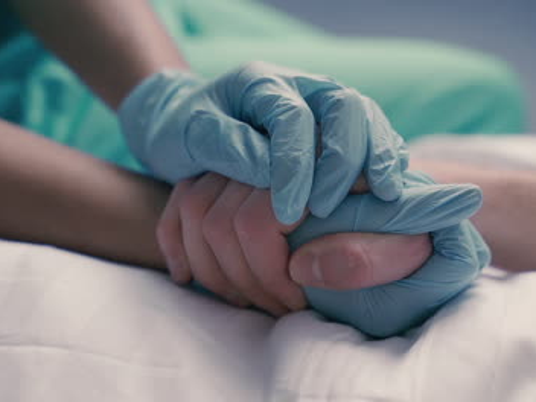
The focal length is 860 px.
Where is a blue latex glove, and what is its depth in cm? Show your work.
Position in the image: (265, 136)
Opposite edges: (119, 111), (405, 157)
Size in pixels = √((405 - 119)² + (157 - 111)²) = 290 px
Real size ≈ 14.5 cm
Depth = focal length × real size / size in pixels = 860 × 14.5 / 290 = 43.0 cm
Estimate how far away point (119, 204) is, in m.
0.50
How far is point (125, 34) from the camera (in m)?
0.59
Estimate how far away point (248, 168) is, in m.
0.42
